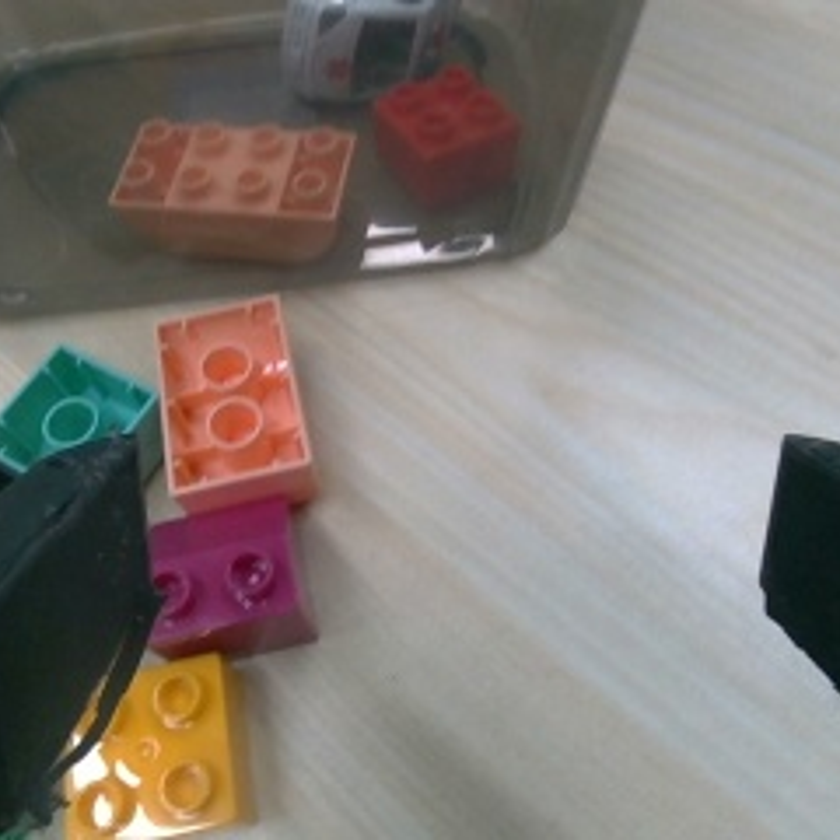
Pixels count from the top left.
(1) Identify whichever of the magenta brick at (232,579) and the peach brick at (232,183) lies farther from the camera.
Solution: The peach brick is further.
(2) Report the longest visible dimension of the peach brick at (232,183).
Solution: 61 millimeters or so.
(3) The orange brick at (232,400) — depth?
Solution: About 178 millimeters.
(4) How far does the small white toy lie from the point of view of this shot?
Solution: 217 millimeters or so.
